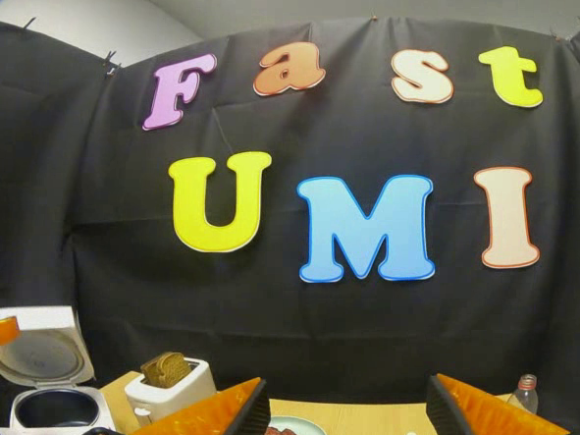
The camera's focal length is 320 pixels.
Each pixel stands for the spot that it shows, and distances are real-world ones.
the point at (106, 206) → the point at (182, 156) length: 32.2 centimetres
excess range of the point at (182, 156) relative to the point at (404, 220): 18.0 centimetres
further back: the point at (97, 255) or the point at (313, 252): the point at (97, 255)
